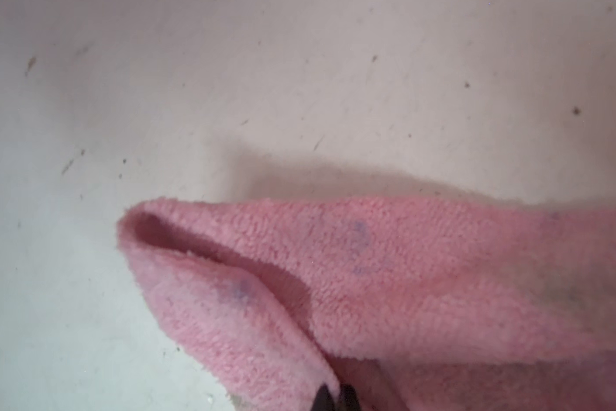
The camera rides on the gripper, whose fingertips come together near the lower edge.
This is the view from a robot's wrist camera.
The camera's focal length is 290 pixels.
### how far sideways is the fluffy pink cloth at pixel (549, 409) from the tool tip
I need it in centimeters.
right 6.3

